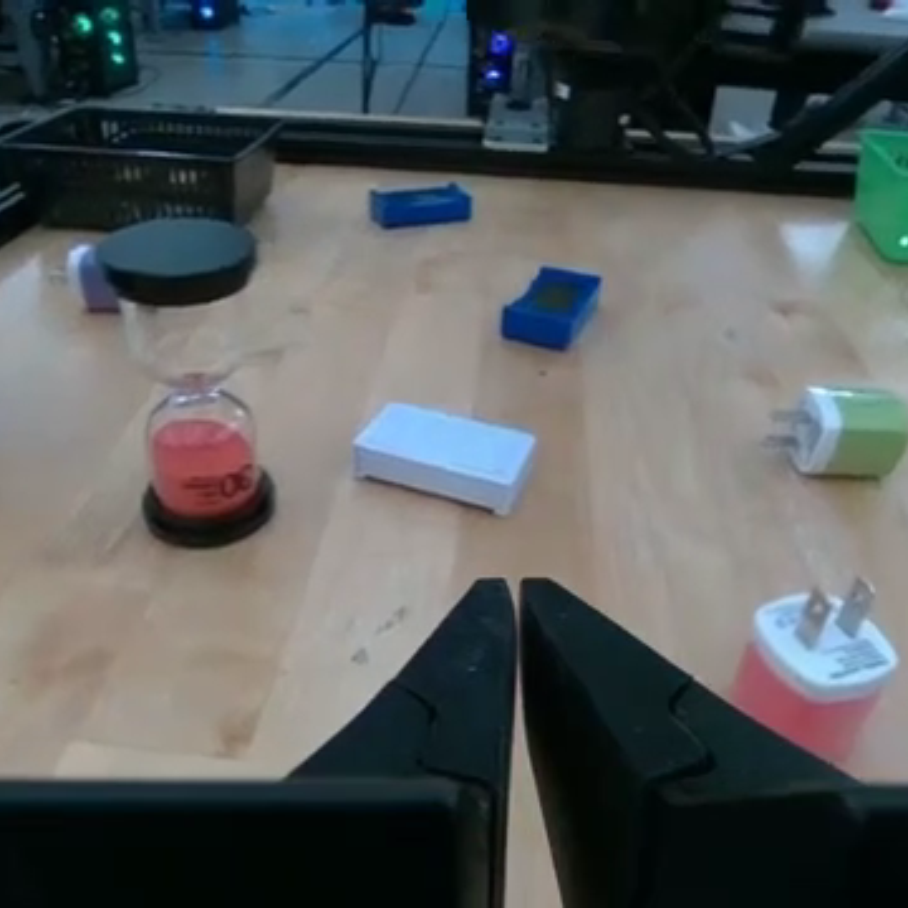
quick one: x, y, z of the red sand timer from the camera in metres? axes x right, y down, z forward. (-0.071, -0.055, 0.227)
